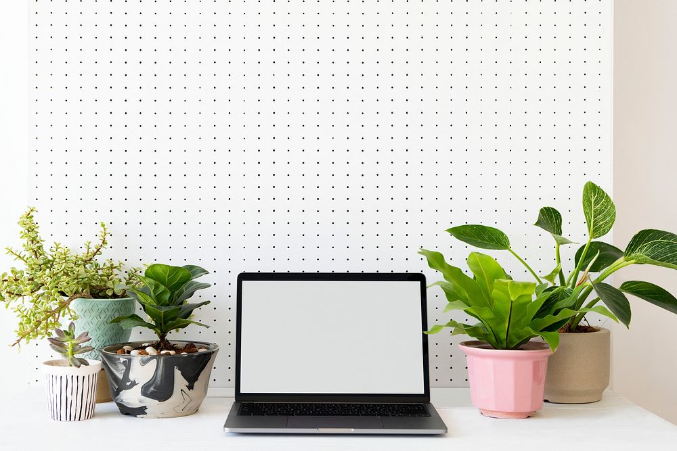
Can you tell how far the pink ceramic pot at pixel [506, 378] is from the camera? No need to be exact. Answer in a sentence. From the look of it, the pink ceramic pot at pixel [506, 378] is 1.2 m from the camera.
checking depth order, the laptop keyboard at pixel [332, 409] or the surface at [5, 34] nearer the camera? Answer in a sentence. In the comparison between the laptop keyboard at pixel [332, 409] and the surface at [5, 34], the closer to the camera is the laptop keyboard at pixel [332, 409].
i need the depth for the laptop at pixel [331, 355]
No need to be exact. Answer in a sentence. The laptop at pixel [331, 355] sits 1.3 m from the camera.
